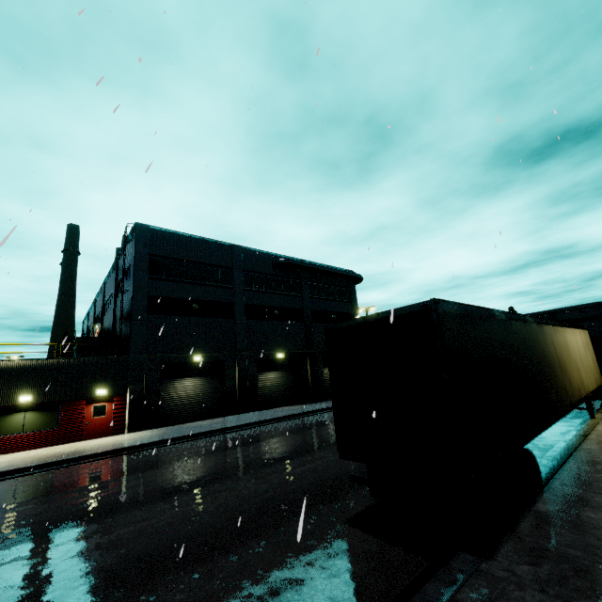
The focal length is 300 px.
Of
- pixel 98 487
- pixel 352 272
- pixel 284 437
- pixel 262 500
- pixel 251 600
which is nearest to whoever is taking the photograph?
pixel 251 600

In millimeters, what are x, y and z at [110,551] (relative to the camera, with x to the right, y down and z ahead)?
(-3688, 4854, 5828)

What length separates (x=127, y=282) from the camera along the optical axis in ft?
82.3

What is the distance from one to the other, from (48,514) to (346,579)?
27.2 feet

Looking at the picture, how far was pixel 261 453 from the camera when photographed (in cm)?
1226

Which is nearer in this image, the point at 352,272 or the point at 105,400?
the point at 105,400

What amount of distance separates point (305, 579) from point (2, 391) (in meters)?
20.1

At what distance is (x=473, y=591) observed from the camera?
3664 mm

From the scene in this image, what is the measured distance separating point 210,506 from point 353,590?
4580mm

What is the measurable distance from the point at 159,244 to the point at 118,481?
17.8 meters

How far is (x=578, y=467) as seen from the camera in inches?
282

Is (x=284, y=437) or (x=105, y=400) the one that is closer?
(x=284, y=437)

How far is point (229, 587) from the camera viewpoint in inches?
178

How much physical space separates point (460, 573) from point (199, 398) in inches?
867

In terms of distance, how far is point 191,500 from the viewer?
7.99 metres

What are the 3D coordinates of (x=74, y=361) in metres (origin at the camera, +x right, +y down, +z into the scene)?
(-14.02, 3.76, 18.66)

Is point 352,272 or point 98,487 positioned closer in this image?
point 98,487

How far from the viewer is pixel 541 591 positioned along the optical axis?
357 centimetres

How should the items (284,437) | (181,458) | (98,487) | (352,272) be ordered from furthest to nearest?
1. (352,272)
2. (284,437)
3. (181,458)
4. (98,487)

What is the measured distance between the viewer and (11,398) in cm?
1653

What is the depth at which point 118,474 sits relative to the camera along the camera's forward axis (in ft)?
36.5

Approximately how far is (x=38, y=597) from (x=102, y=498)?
4.61m

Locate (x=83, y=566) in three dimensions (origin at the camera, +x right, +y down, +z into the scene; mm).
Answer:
(-3908, 4769, 5402)
